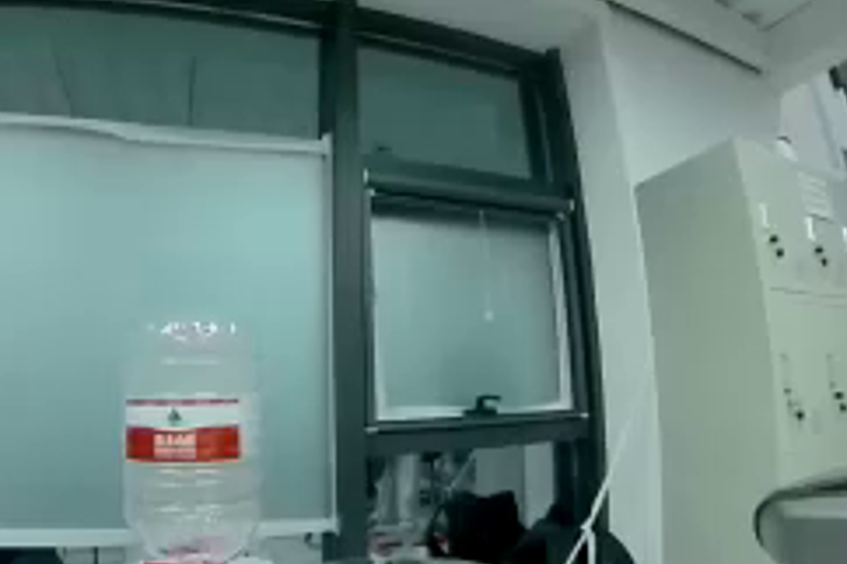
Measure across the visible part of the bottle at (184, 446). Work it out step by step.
Physical size ≈ 21.3 cm
Edges: (124, 446), (257, 446)
Size in pixels = 257 - 124 = 133 px
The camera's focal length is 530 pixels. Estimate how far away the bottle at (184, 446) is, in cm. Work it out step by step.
Distance from the camera = focal length * physical size / size in pixels = 530 * 21.3 / 133 = 84.9 cm
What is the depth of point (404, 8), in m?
1.75
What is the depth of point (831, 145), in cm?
236.4
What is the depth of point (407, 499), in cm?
182.7
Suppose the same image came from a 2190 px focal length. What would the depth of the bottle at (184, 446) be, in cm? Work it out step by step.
Distance from the camera = focal length * physical size / size in pixels = 2190 * 21.3 / 133 = 350.7 cm
